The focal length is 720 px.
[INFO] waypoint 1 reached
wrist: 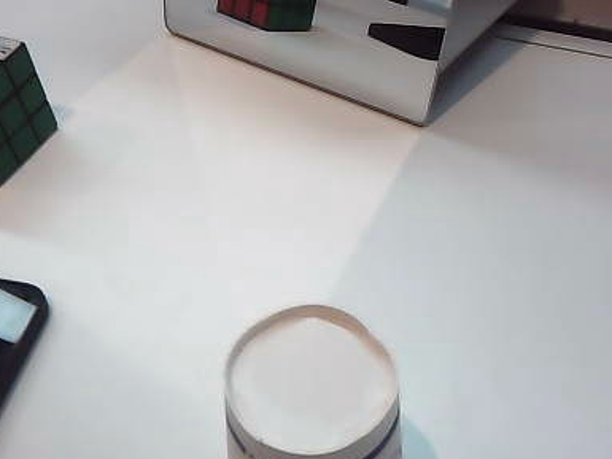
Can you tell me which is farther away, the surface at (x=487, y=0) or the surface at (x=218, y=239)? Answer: the surface at (x=487, y=0)
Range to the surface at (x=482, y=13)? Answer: 448 millimeters
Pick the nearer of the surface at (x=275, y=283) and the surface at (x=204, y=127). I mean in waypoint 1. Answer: the surface at (x=275, y=283)
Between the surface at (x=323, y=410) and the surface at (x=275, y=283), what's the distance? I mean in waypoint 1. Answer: 141 millimeters
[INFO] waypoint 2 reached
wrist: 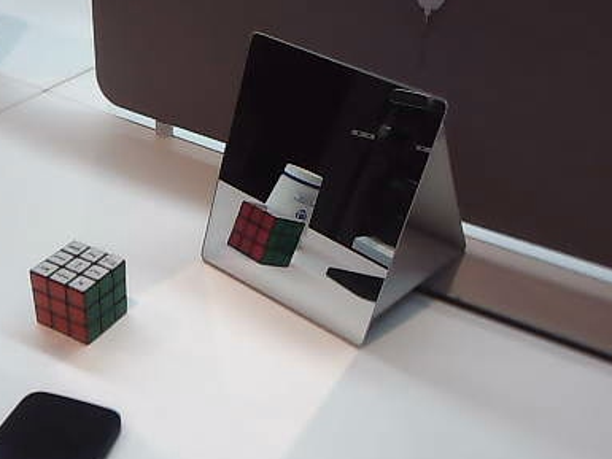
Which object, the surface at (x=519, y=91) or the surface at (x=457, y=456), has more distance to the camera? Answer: the surface at (x=519, y=91)
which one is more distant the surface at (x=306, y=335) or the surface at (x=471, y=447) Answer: the surface at (x=306, y=335)
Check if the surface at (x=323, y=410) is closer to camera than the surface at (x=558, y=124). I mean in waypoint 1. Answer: yes
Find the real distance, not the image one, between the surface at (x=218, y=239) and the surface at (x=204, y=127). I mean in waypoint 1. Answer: 88 millimeters
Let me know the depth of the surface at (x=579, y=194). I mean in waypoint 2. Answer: 746 millimeters
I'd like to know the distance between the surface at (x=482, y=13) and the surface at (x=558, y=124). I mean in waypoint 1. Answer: 87 millimeters
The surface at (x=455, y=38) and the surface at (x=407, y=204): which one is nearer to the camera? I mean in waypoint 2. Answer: the surface at (x=407, y=204)
